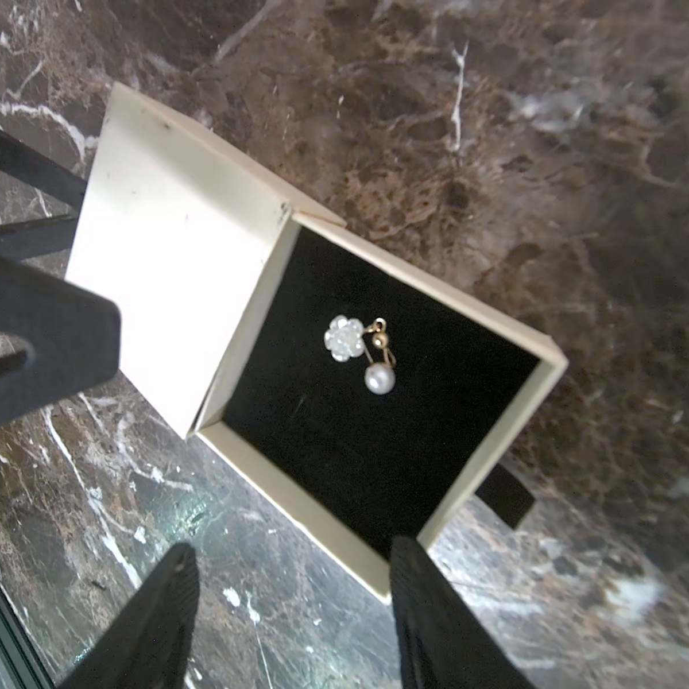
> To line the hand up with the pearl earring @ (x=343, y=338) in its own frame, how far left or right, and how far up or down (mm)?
It's 13 mm to the right and 40 mm up.
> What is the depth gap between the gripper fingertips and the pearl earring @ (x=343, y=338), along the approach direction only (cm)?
Roughly 3.6 cm.
